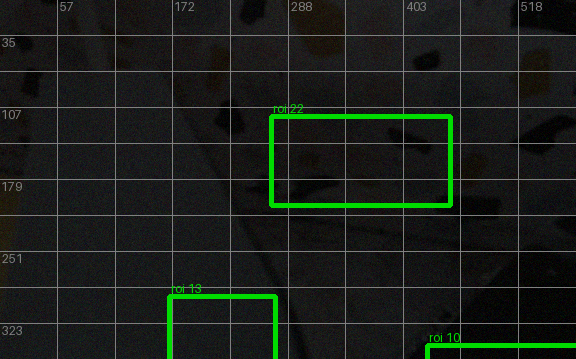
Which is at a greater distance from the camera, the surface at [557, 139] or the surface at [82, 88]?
the surface at [557, 139]
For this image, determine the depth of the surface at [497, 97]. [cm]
approx. 44.2 centimetres
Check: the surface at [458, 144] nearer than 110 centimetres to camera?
yep
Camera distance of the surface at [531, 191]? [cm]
approx. 50.6 centimetres
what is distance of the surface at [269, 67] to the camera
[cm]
approx. 44.5 centimetres
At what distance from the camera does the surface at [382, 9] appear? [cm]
approx. 39.9 centimetres
